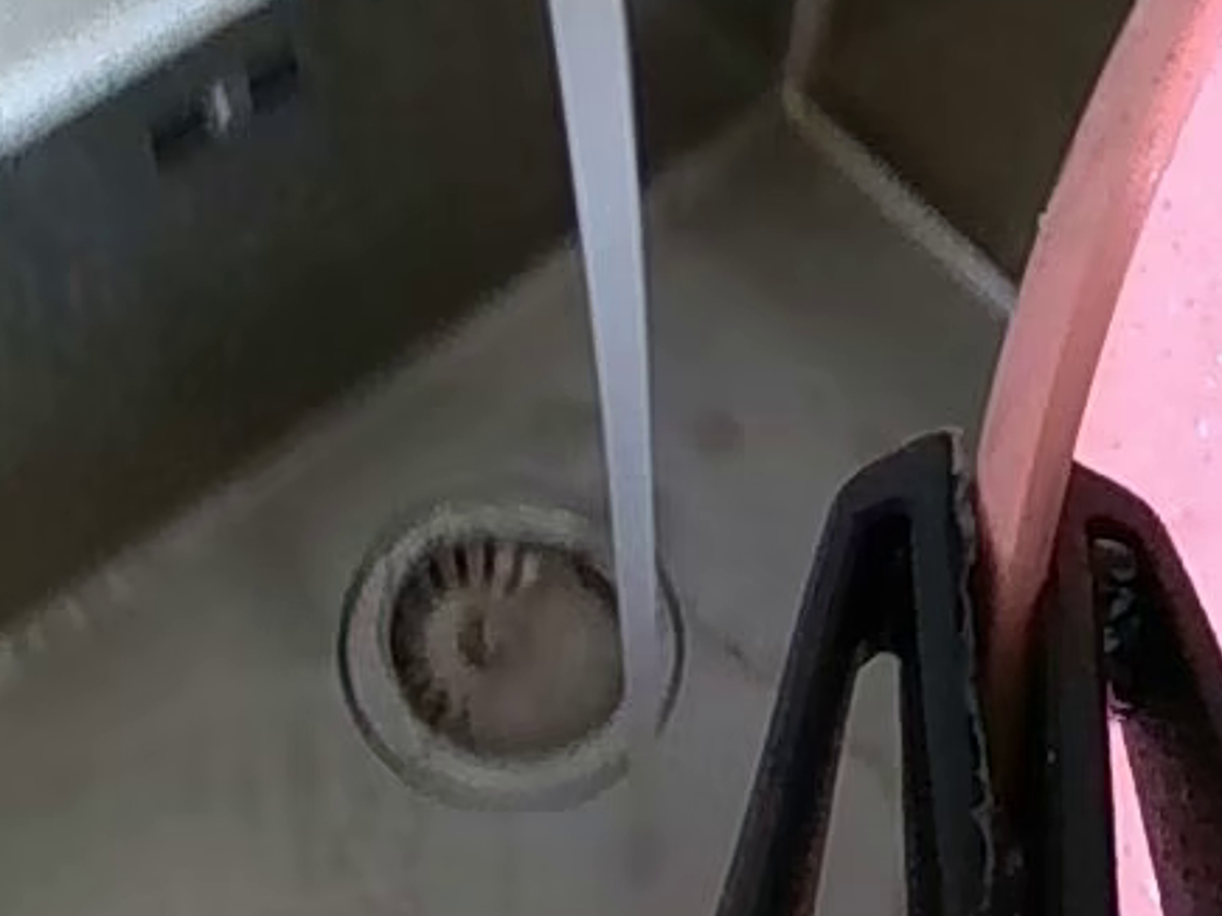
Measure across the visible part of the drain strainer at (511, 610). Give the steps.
True size ≈ 10.9 cm
Edges: (511, 504), (511, 805)
Apparent size = 805 - 504 = 301 px
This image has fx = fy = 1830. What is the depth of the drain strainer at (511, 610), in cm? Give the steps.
Depth = focal length × true size / apparent size = 1830 × 10.9 / 301 = 66.3 cm
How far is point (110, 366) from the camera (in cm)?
54.9
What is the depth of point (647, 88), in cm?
66.5
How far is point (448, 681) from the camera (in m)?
0.634
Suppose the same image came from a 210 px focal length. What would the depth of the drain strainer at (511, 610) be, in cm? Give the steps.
Depth = focal length × true size / apparent size = 210 × 10.9 / 301 = 7.6 cm
